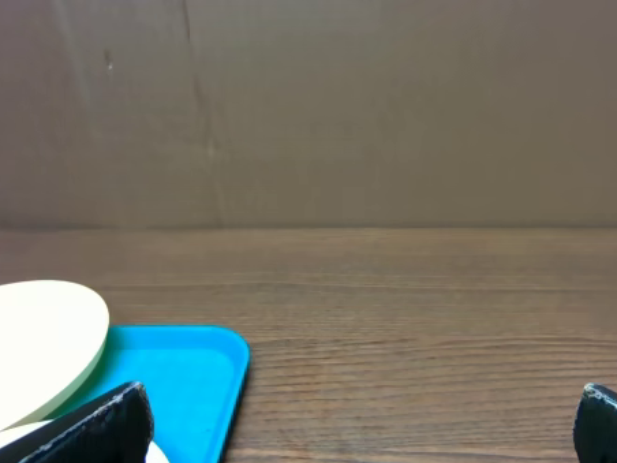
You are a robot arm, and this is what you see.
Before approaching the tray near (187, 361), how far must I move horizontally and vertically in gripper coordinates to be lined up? Left: 5.8 in, then down: 6.8 in
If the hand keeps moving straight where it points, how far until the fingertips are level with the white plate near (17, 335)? 9.6 in
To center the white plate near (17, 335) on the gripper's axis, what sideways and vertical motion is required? Left: 12.0 in, then down: 6.4 in
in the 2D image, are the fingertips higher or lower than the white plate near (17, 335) Lower
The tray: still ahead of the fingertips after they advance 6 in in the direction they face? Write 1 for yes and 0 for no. 1
